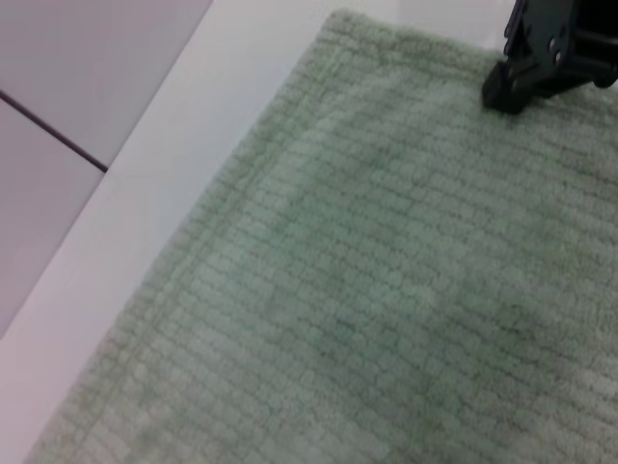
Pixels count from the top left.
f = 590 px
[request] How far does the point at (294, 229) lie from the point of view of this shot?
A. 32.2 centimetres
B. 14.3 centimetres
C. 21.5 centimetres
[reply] A
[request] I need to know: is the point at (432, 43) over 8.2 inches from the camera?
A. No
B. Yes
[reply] B
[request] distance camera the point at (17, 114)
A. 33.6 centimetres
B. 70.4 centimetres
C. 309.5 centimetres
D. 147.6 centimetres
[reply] A
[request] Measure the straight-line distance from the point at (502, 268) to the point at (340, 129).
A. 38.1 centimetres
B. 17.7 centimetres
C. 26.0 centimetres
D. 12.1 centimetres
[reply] D
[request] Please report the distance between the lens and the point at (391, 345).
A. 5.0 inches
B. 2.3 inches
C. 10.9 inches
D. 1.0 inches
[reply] C
